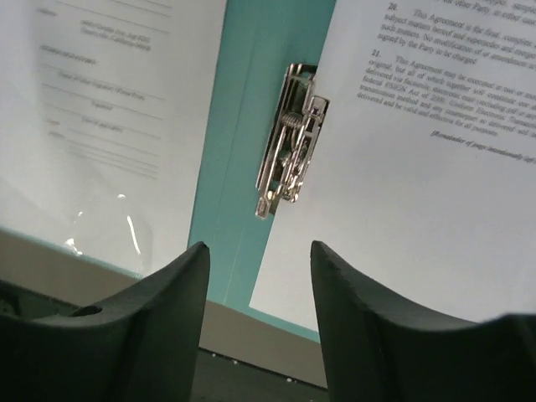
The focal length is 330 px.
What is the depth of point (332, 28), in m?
0.174
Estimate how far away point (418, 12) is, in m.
0.163
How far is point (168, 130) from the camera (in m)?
0.217
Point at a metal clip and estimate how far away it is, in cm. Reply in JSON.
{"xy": [300, 113], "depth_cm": 19.4}
